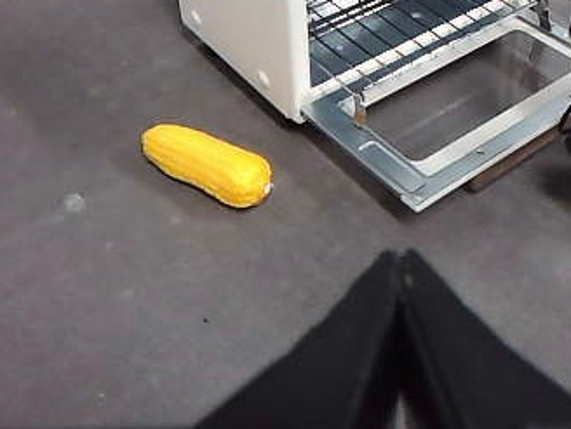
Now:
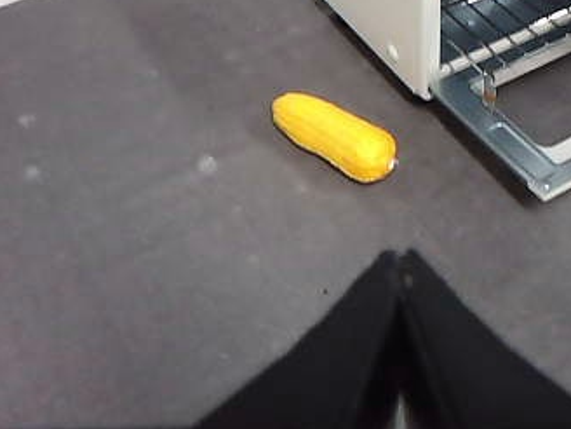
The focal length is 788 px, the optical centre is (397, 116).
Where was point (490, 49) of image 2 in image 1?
[358, 71]
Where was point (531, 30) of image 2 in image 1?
[397, 51]
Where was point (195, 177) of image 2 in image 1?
[62, 216]
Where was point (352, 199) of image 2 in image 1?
[229, 226]
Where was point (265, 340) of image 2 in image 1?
[144, 375]
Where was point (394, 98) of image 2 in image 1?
[268, 125]
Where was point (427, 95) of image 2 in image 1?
[299, 118]
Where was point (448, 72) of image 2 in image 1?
[319, 95]
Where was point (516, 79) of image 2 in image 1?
[385, 98]
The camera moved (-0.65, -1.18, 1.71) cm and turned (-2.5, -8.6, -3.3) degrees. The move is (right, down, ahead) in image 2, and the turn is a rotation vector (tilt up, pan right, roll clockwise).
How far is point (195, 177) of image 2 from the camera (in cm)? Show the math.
Match in image 1: (62, 216)
Lens distortion: small
With the camera's turn undone = (62, 216) rotated by (2.5, 8.6, 3.3) degrees = (191, 162)
Disparity in y = 162 − 177 = -15 px
Pixels from centre = 162 − 116 = 46 px
Depth = (focal length × move down − pixels from centre × move ahead) ÷ disparity = (788 × (-1.18) − 46 × 1.71) ÷ (-15) = (-929.84 − 78.66) ÷ (-15) = -1008.5 ÷ (-15) = 67.2 cm
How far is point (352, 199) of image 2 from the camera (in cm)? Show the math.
Match in image 1: (229, 226)
Lens distortion: small
With the camera's turn undone = (229, 226) rotated by (2.5, 8.6, 3.3) degrees = (345, 183)
Disparity in y = 183 − 199 = -16 px
Pixels from centre = 183 − 116 = 67 px
Depth = (focal length × move down − pixels from centre × move ahead) ÷ disparity = (788 × (-1.18) − 67 × 1.71) ÷ (-16) = (-929.84 − 114.57) ÷ (-16) = -1044.41 ÷ (-16) = 65.3 cm
